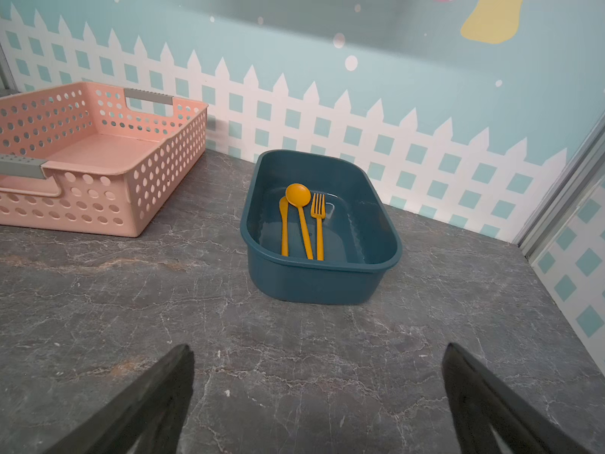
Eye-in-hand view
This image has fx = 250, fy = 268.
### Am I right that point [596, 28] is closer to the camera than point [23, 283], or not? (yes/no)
No.

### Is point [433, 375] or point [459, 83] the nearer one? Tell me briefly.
Looks like point [433, 375].

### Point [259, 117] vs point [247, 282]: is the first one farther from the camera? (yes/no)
Yes.

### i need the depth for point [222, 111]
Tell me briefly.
20.7 inches.

